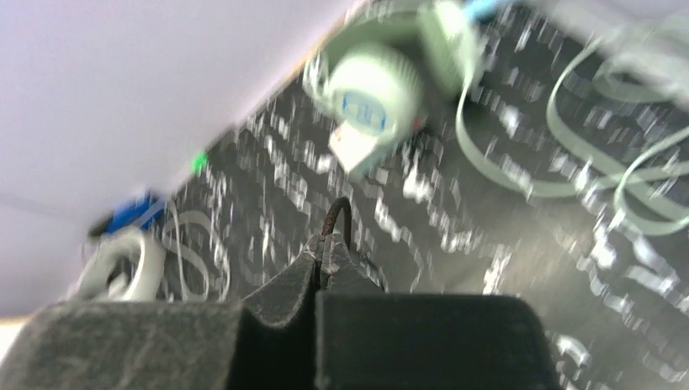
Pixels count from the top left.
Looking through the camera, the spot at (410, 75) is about 36.0 cm away.
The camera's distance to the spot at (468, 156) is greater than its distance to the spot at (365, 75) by 6.1 cm.
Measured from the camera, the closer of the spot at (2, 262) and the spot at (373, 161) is the spot at (373, 161).
